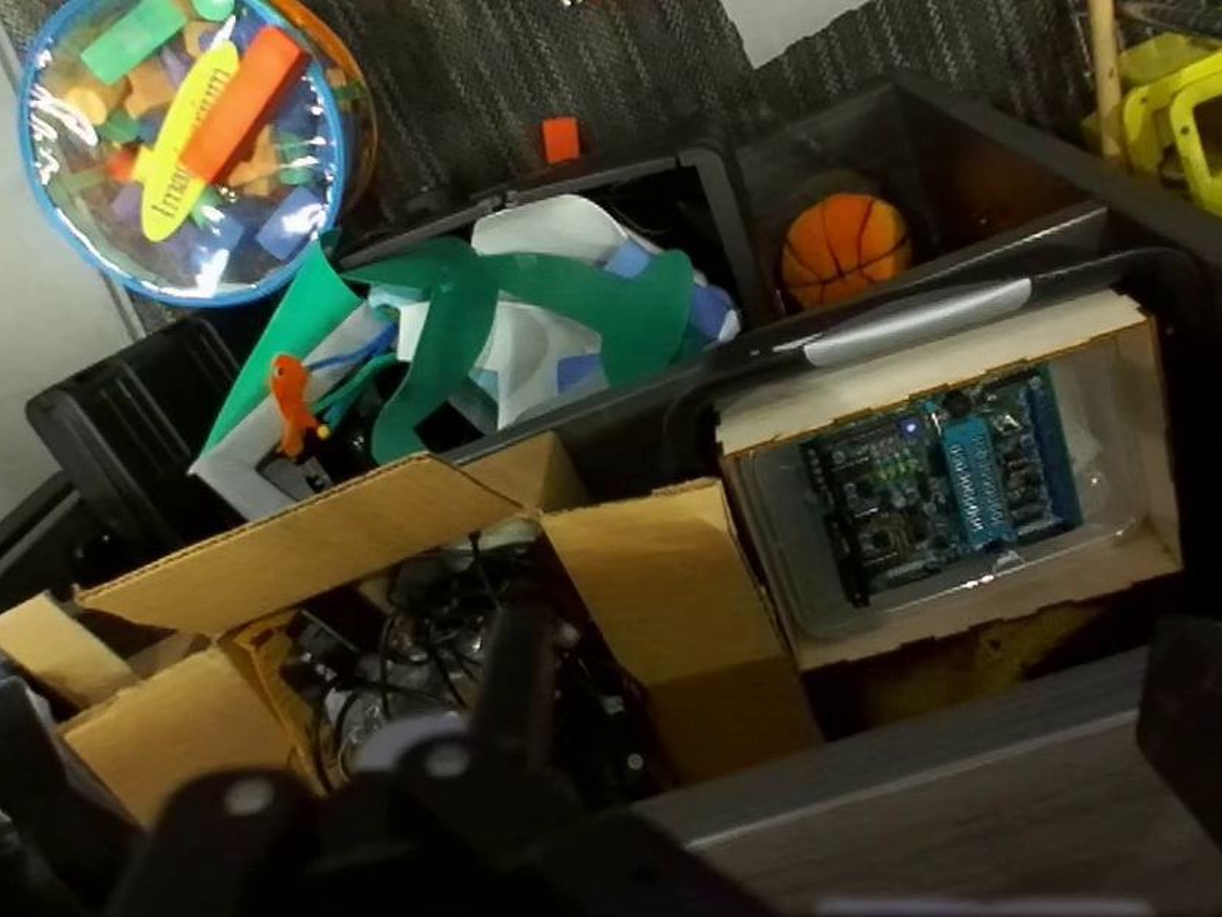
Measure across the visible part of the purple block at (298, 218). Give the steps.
True size ≈ 7.3 cm
Opposite edges: (267, 250), (319, 198)
Size in the image = √((319 - 267)² + (250 - 198)²) = 74 px
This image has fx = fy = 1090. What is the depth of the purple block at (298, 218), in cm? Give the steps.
Depth = focal length · true size / size in the image = 1090 · 7.3 / 74 = 107.5 cm
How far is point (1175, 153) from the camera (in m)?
0.920
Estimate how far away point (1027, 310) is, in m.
0.520
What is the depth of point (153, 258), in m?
1.054
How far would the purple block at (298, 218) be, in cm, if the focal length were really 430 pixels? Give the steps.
Depth = focal length · true size / size in the image = 430 · 7.3 / 74 = 42.4 cm
